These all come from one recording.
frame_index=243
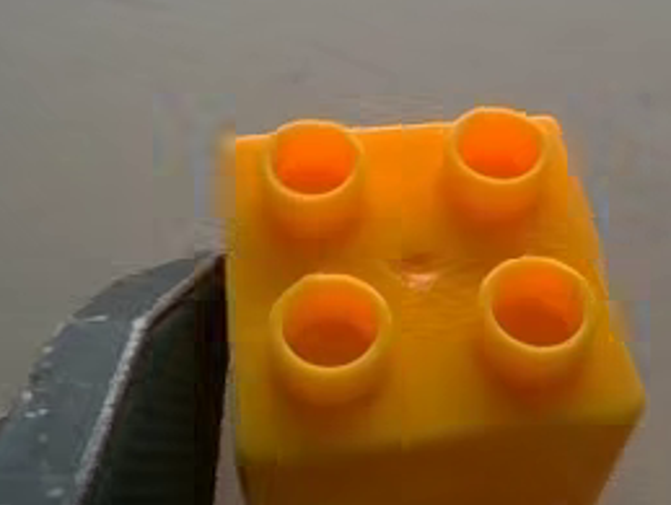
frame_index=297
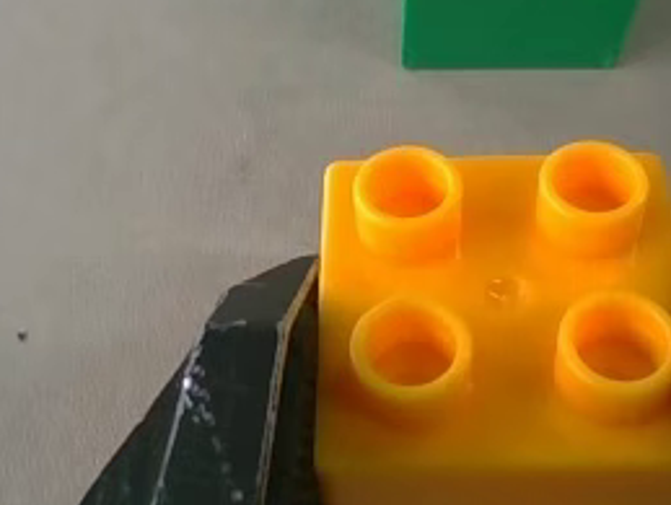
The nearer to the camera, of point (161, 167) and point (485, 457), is point (485, 457).
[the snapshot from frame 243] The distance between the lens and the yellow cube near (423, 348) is 0.084 metres.
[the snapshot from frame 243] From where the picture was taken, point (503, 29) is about 0.155 metres away.
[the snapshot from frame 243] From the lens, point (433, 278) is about 0.089 metres away.
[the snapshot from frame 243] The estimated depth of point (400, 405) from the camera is 0.081 metres.
